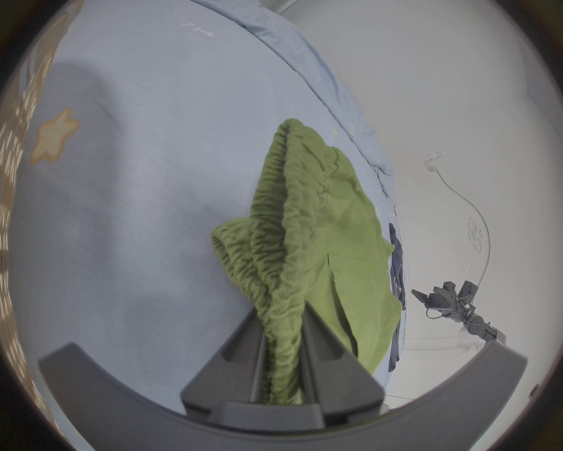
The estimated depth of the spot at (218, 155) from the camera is 92 millimetres.
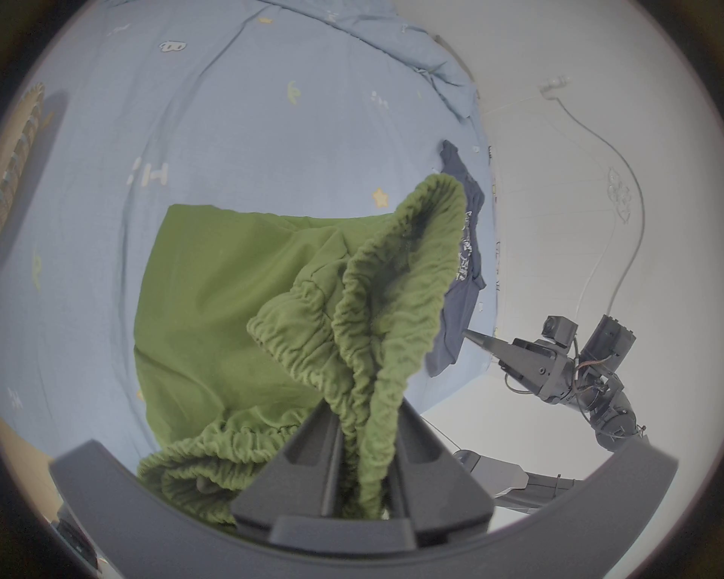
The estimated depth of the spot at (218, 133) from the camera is 162 millimetres.
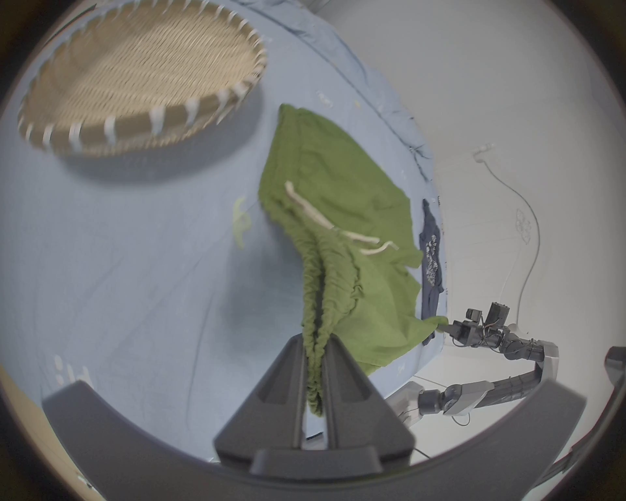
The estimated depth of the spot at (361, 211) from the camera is 253 millimetres.
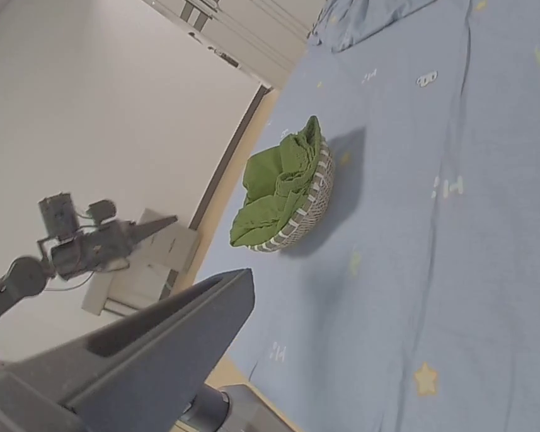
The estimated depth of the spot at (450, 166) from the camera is 397 millimetres.
